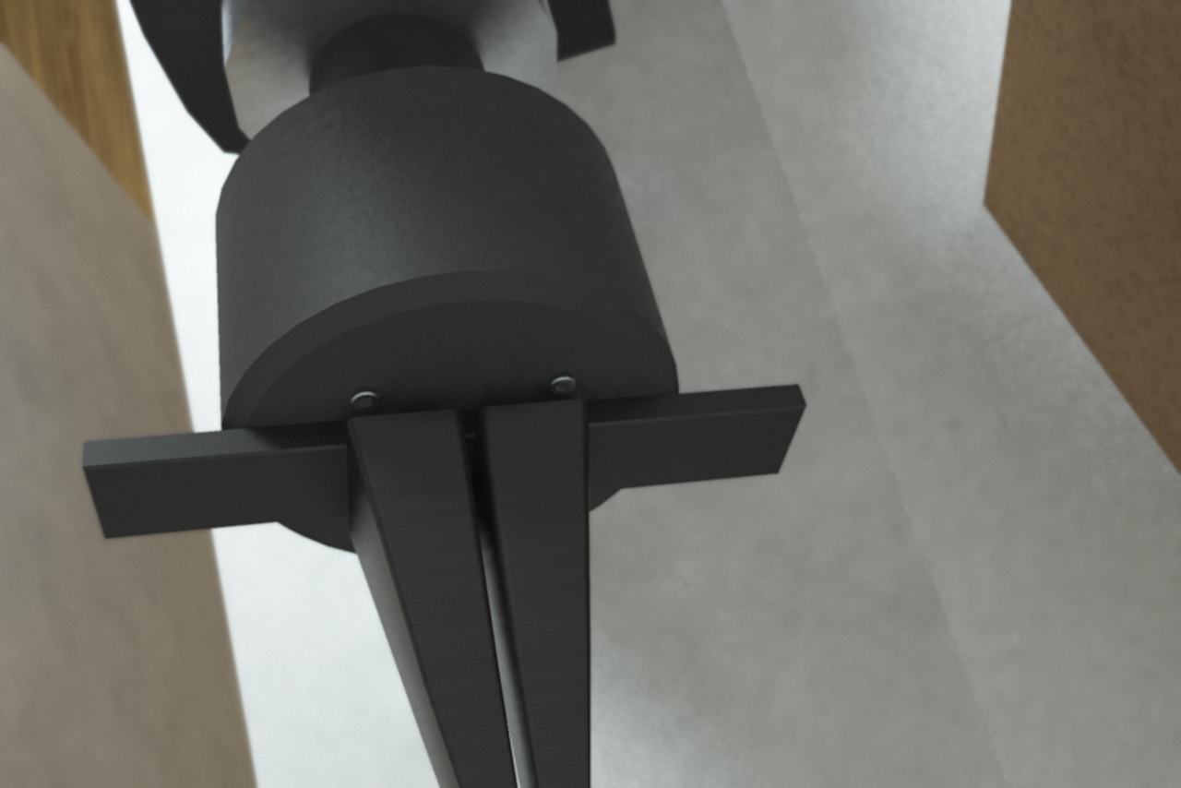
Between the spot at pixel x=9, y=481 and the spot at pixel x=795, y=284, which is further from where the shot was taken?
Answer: the spot at pixel x=9, y=481
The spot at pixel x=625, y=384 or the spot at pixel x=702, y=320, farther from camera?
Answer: the spot at pixel x=702, y=320
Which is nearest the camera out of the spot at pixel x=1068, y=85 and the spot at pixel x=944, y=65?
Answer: the spot at pixel x=1068, y=85
